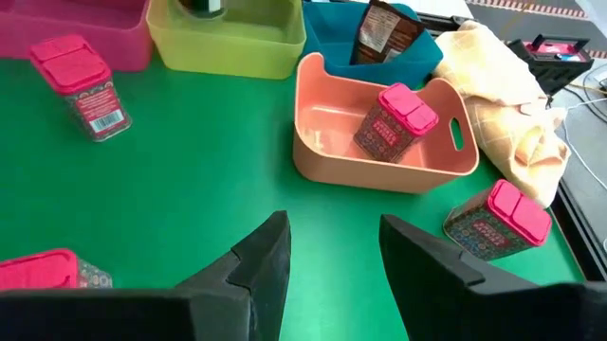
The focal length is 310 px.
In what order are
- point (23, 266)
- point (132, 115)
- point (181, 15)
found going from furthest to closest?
point (181, 15) → point (132, 115) → point (23, 266)

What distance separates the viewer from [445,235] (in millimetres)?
369

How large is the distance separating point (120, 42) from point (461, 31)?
1.620ft

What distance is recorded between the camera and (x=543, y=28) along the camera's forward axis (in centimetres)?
251.7

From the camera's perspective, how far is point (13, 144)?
30.9cm

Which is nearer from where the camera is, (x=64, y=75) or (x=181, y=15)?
(x=64, y=75)

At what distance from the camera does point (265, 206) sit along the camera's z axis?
1.103 feet

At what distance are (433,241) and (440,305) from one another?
0.67 inches

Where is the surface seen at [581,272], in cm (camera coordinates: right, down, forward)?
(35.0, 12.8, 38.7)

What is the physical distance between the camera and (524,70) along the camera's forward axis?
46.1 centimetres

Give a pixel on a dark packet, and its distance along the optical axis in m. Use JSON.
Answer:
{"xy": [385, 27], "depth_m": 0.412}

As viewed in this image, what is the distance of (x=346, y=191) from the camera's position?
1.206 feet

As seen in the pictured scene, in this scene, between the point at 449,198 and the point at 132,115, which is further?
the point at 449,198

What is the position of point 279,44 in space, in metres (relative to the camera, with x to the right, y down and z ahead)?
(-0.036, -0.156, 0.370)

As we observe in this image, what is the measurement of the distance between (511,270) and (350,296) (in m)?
0.211

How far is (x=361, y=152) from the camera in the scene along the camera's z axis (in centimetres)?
40.1

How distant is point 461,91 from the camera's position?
44.1cm

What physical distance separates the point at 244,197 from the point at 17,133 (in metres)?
0.244
